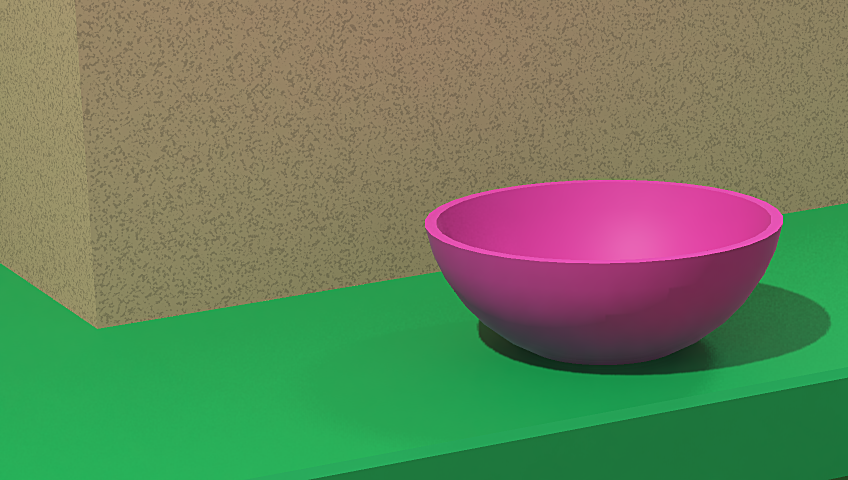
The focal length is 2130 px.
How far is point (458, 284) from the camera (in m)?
0.537
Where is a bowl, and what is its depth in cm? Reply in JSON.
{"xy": [604, 292], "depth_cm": 51.2}
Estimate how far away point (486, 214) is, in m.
0.583
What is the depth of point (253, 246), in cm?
60.5
